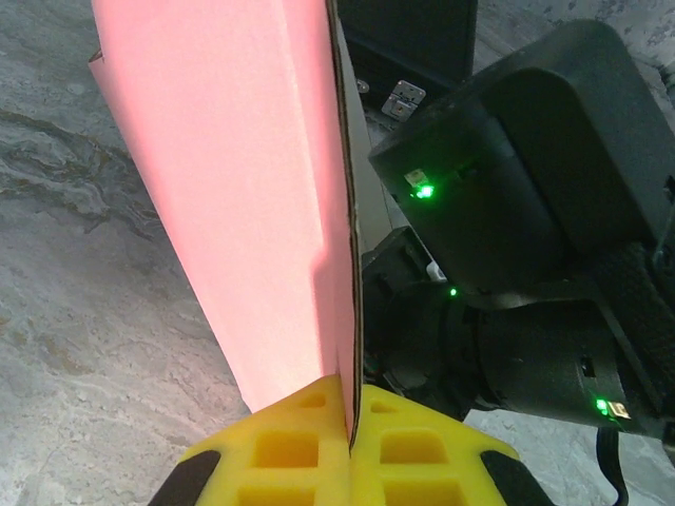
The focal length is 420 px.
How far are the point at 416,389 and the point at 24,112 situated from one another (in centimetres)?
31.2

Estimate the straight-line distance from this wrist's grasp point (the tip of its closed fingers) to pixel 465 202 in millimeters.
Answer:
59

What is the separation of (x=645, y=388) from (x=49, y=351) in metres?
0.279

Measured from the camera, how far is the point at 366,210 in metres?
0.243

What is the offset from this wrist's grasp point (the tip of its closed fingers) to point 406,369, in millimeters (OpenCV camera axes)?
(27, 16, 89)

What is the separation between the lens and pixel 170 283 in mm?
273

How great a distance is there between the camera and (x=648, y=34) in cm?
65.3

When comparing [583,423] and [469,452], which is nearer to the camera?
[469,452]

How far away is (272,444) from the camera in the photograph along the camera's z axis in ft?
0.232

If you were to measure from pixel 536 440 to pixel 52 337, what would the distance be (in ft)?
1.143

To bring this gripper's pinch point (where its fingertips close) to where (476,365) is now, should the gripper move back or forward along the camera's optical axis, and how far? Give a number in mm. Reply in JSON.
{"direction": "forward", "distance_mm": 64}

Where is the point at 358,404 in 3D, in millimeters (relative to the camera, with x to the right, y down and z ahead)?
(3, 26, 72)

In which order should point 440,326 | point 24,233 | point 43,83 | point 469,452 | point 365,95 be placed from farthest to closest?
point 365,95
point 43,83
point 24,233
point 440,326
point 469,452

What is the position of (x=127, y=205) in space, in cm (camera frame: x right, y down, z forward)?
(-14.8, -3.3, 28.2)

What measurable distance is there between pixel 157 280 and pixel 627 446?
0.405 metres

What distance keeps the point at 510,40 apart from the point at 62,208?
1.808 ft

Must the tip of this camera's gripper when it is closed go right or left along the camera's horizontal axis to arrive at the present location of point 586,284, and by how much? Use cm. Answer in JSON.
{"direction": "right", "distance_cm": 5.9}

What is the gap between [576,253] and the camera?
105 mm

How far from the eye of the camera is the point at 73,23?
1.051ft

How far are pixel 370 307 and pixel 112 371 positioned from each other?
160 mm

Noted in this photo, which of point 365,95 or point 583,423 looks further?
point 365,95

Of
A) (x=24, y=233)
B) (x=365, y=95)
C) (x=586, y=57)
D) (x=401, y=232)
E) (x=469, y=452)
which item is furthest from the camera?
(x=365, y=95)

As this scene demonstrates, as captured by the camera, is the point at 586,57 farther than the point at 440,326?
No

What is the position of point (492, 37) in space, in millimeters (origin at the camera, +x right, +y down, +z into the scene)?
(192, -278, 527)

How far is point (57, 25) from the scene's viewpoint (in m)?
0.315

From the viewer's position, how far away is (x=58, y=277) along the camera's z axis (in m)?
0.250

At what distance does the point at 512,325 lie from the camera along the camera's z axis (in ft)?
0.461
